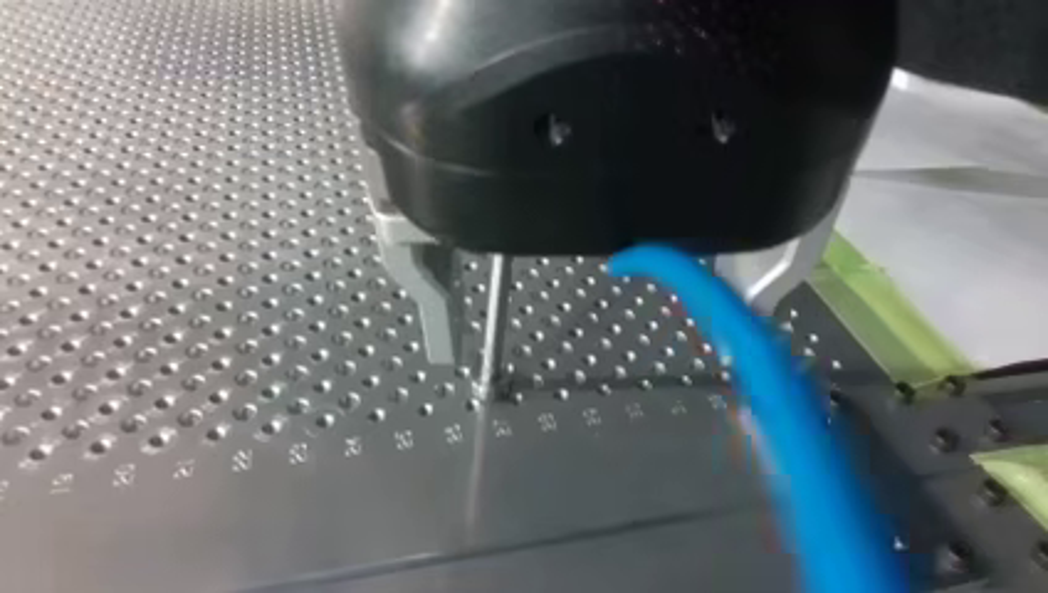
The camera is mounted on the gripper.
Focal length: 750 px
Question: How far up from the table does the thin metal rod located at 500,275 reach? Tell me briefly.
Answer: It's 2.6 inches tall.

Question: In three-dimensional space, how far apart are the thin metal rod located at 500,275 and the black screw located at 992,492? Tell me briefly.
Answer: Looks like 8.6 inches.

